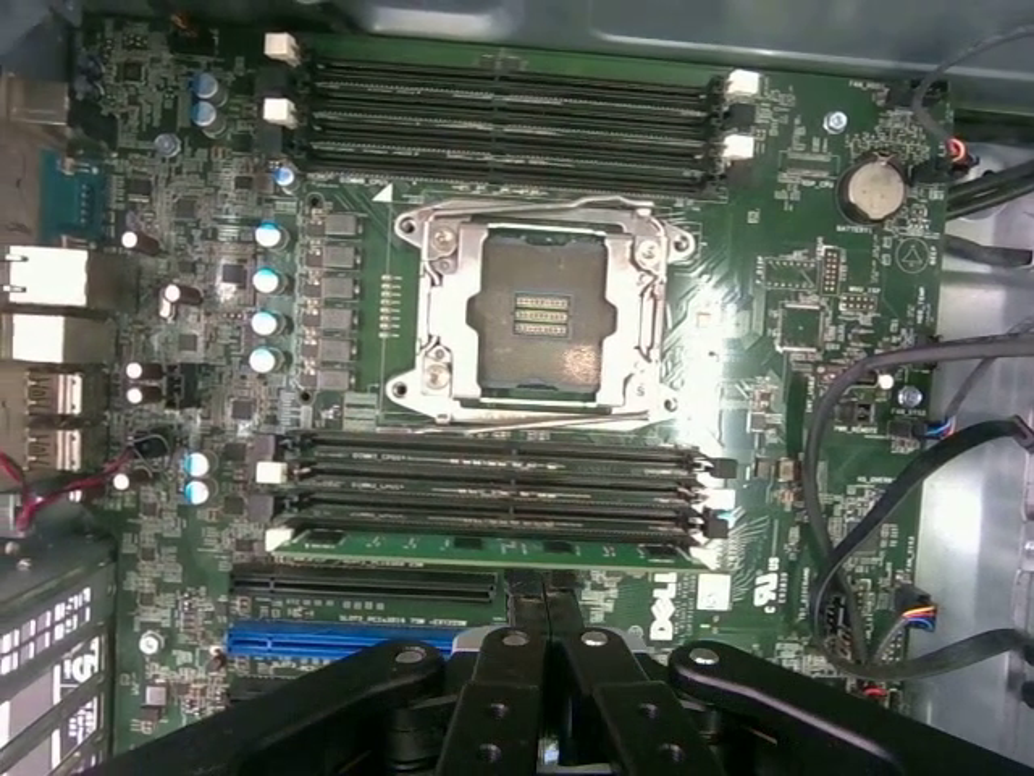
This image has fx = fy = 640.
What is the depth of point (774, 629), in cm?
23.1
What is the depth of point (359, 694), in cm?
8.8
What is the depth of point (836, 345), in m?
0.228
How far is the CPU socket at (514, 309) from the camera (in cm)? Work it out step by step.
Physical size ≈ 8.3 cm
Endpoints: (421, 307), (663, 314)
Apparent size = √((663 − 421)² + (314 − 307)²) = 242 px
Depth = focal length × physical size ÷ apparent size = 640 × 8.3 ÷ 242 = 22.0 cm
